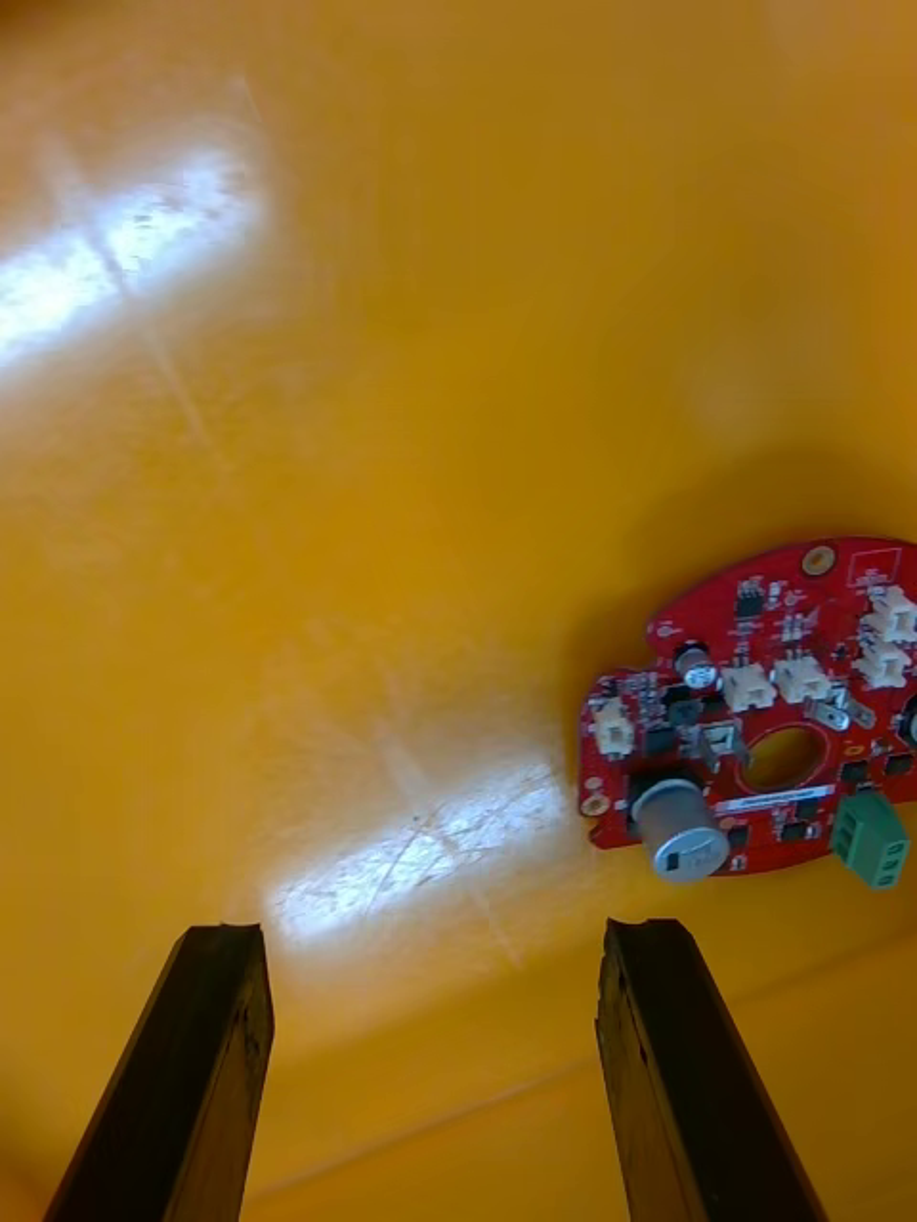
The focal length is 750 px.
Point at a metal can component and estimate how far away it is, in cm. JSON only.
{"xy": [677, 825], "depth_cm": 15.1}
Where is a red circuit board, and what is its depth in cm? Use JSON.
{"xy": [822, 600], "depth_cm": 14.3}
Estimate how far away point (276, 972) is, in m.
0.184
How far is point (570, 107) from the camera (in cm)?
12.4
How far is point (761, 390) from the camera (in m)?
0.143
